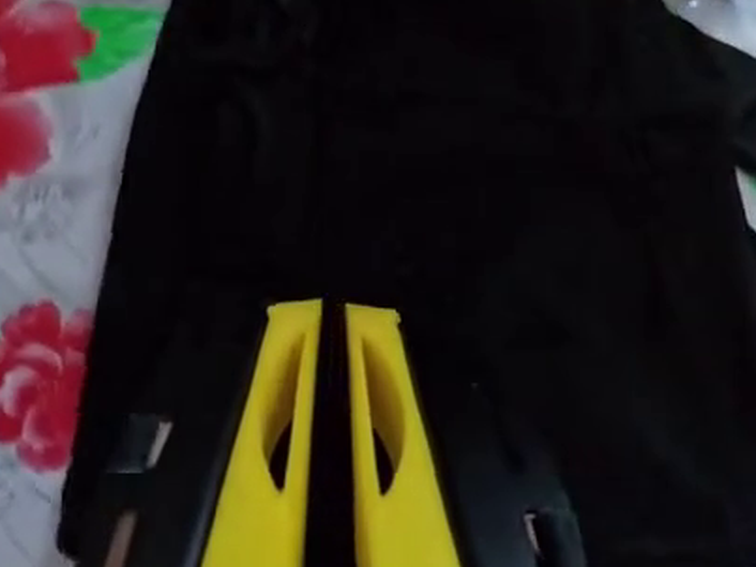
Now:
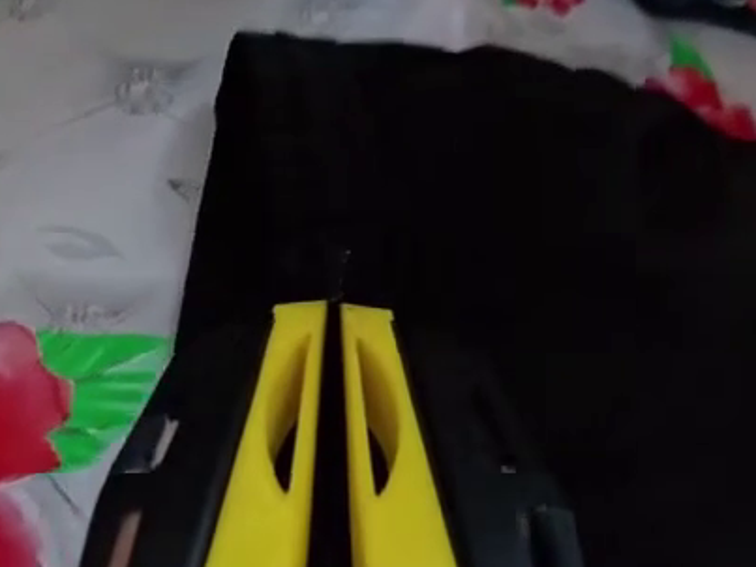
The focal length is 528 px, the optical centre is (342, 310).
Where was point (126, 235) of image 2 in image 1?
out of view
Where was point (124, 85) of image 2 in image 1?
out of view
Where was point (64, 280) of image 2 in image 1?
out of view
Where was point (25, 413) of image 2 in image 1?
[56, 49]
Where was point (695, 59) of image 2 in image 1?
out of view
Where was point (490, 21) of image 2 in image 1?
out of view
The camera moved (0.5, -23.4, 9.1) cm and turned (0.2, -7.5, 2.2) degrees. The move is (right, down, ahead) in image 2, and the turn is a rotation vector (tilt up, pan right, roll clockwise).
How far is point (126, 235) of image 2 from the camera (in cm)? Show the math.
Match in image 1: out of view, so can't triangulate
Depth: about 28.9 cm
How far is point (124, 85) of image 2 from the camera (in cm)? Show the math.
Match in image 1: out of view, so can't triangulate
Depth: about 31.7 cm
